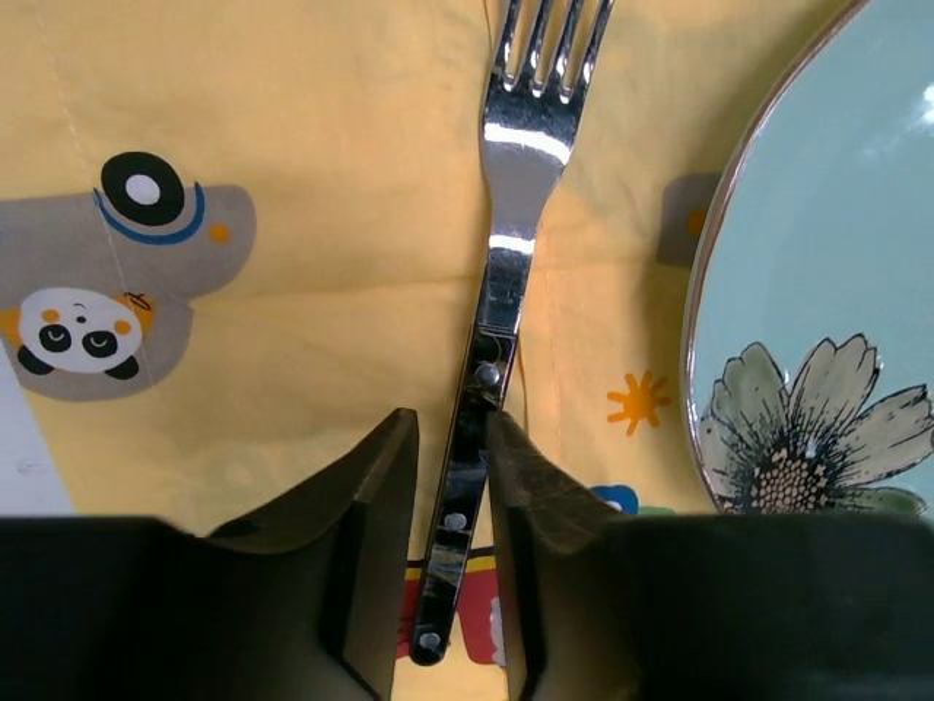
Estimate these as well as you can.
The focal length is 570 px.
How far is the fork at (504, 278) laterally from where the fingertips are?
Answer: 1.4 centimetres to the right.
Let me know the depth of the placemat at (291, 146).
Answer: Approximately 13.5 centimetres.
In this image, how far are the gripper's fingertips from the flowered plate at (834, 263)?
Answer: Approximately 11.1 centimetres.
How far ahead of the fingertips is the fork at (504, 278), measured along the gripper's pointing direction?
Answer: Approximately 2.6 centimetres.
What is the lateral distance, with direction, from the gripper tips to the placemat at (291, 146)?
Answer: 3.7 centimetres to the left.
